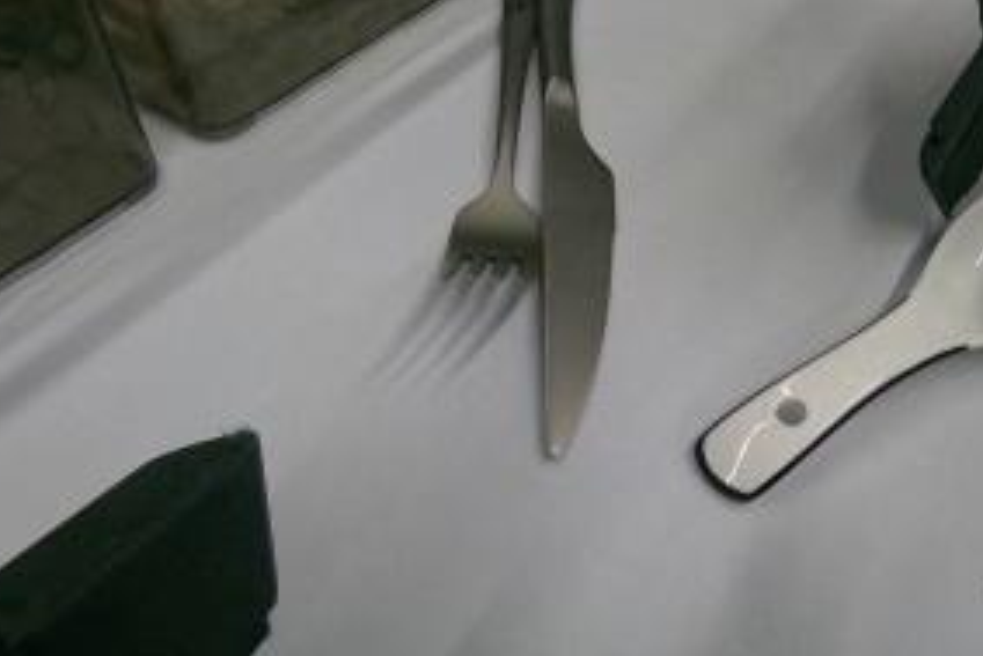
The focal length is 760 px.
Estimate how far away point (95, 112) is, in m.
0.170
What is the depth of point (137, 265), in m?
0.179
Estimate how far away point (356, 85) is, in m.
0.229
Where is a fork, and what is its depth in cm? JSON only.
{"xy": [494, 244], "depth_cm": 18.8}
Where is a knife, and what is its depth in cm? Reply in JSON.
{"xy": [578, 209], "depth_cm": 19.8}
